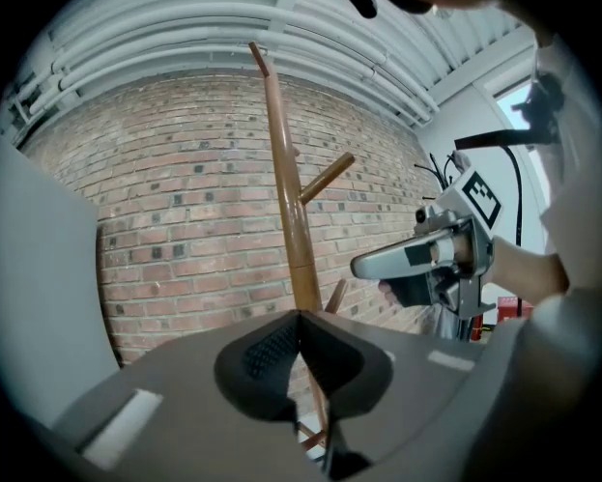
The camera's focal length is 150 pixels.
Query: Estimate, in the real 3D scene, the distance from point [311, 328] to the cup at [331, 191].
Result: can't see any cup
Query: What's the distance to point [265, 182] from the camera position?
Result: 526 mm
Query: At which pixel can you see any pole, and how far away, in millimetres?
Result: [286, 188], 175 mm
